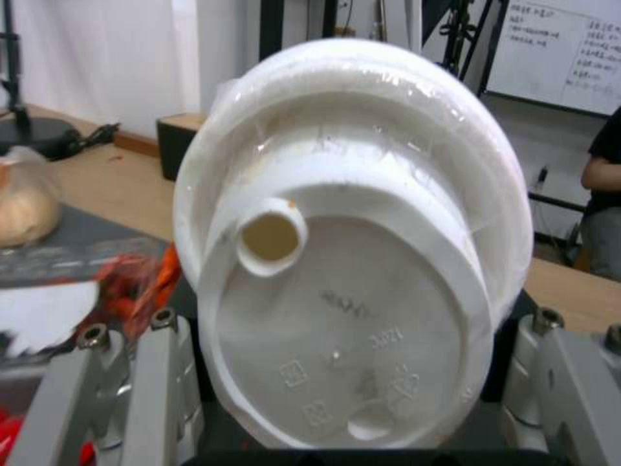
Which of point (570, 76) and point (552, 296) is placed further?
point (570, 76)

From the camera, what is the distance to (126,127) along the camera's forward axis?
66.4cm

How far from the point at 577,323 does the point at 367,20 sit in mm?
2195

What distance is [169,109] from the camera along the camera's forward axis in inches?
24.25

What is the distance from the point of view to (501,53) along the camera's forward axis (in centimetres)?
191.8

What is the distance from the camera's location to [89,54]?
684 mm

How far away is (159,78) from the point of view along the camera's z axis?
0.597 meters

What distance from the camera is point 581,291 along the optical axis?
468mm

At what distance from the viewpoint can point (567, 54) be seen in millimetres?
1811

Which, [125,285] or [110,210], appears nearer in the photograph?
[125,285]

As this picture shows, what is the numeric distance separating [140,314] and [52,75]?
2.405ft

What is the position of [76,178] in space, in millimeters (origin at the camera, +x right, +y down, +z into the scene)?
(-404, -73, 536)

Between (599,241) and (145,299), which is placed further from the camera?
(599,241)

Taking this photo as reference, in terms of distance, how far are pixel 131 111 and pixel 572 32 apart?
2272 mm

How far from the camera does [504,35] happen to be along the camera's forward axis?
188.0cm

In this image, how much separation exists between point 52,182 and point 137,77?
10.50 inches

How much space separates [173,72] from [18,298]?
0.408m

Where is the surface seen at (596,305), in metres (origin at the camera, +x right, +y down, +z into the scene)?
(0.410, 0.075, 0.446)

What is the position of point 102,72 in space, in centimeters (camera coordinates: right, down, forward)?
(-46.1, -27.0, 68.9)

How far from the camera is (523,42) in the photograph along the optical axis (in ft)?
6.095

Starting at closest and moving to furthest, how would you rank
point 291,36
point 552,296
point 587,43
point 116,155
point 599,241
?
point 552,296, point 116,155, point 291,36, point 599,241, point 587,43

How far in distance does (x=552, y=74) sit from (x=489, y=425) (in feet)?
7.337

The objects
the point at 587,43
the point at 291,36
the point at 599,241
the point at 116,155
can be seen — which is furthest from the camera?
the point at 587,43
